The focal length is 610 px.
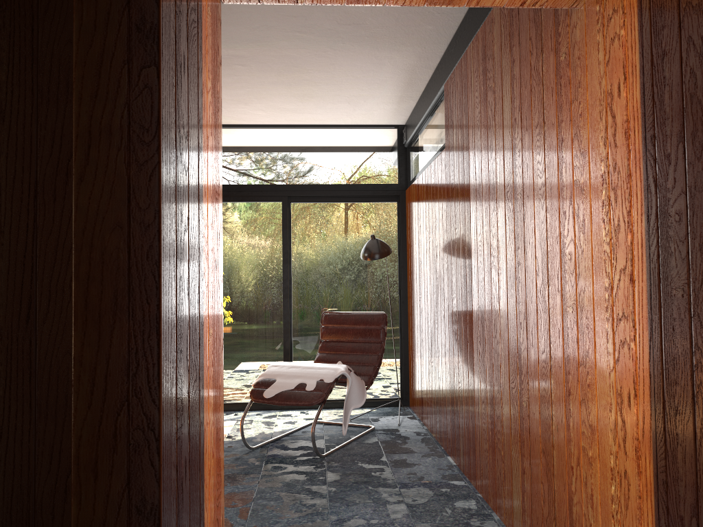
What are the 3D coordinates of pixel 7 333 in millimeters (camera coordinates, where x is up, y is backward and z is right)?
(-188, -1627, -920)

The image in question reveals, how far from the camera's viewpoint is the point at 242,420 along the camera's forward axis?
13.0 ft

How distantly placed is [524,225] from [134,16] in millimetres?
1766

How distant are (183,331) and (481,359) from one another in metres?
2.13

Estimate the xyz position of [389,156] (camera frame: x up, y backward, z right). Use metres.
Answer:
(0.99, -5.61, 0.35)

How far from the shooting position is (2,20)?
1659mm

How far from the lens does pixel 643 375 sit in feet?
5.15

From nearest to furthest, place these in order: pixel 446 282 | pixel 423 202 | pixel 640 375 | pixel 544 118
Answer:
pixel 640 375, pixel 544 118, pixel 446 282, pixel 423 202

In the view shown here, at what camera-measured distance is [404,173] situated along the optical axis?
559cm

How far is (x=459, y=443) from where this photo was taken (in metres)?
3.60

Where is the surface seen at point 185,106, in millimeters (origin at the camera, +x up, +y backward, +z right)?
(335, -1293, -354)

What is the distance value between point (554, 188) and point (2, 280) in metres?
1.75

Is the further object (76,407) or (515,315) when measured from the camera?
(515,315)

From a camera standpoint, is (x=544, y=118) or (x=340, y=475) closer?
(x=544, y=118)

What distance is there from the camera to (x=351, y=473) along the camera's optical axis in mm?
3541

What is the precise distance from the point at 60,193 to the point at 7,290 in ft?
0.96

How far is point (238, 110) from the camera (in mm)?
5081

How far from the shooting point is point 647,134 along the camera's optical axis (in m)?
1.54

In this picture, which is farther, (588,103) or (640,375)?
(588,103)

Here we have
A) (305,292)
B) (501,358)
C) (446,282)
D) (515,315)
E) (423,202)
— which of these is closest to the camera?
(515,315)

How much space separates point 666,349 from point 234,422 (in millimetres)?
4036

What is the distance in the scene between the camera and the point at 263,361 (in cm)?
546

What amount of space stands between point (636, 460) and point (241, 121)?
4544mm
